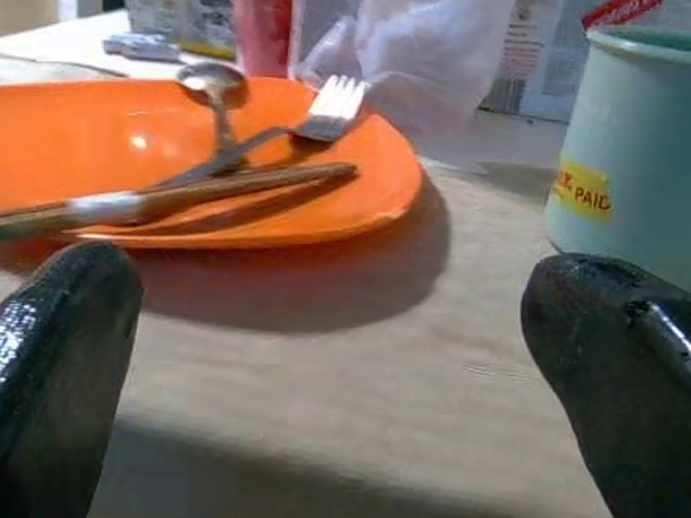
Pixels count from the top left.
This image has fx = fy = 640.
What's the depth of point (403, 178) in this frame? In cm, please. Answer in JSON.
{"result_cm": 26.9}
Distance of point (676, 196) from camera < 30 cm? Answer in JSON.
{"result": true}
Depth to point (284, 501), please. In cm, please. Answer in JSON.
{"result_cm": 14.3}
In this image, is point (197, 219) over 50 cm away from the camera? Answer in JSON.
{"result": false}
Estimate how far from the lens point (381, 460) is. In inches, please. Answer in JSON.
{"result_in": 5.7}
